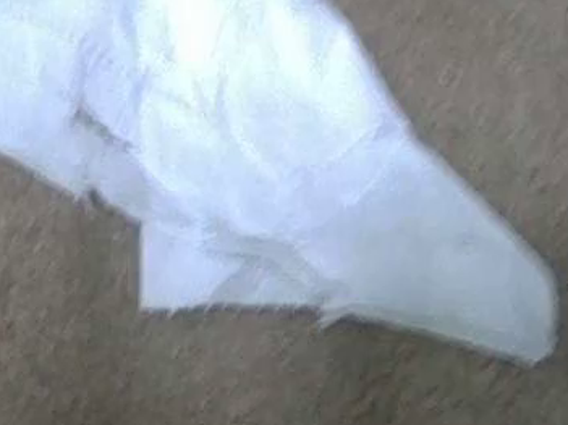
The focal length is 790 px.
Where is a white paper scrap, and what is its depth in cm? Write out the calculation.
Location: (206, 96)
Opposite edges: (65, 191), (326, 0)
Size in the image = sqrt((326 - 65)^2 + (191 - 0)^2) = 323 px
Real size ≈ 6.9 cm
Depth = focal length * real size / size in the image = 790 * 6.9 / 323 = 16.9 cm
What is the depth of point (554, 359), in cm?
17.6
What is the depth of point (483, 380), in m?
0.173
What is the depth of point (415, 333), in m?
0.176
